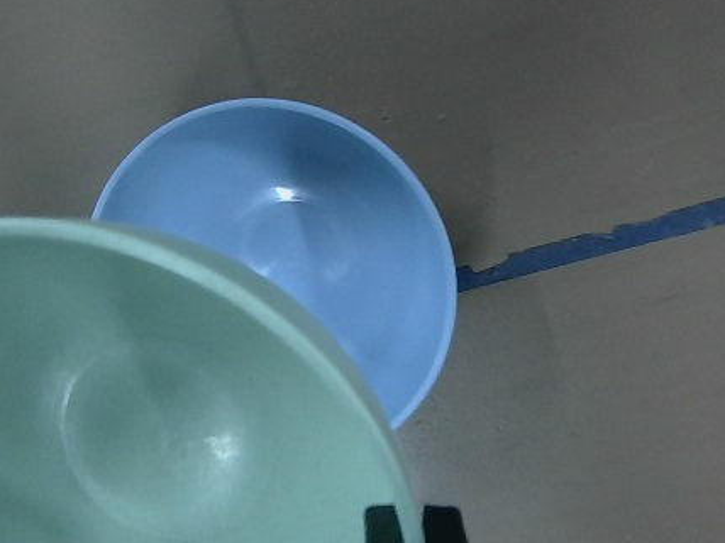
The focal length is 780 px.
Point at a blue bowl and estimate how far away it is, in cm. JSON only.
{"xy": [280, 186], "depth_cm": 30.7}
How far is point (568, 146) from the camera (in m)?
0.30
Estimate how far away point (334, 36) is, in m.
0.31
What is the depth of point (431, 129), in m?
0.31
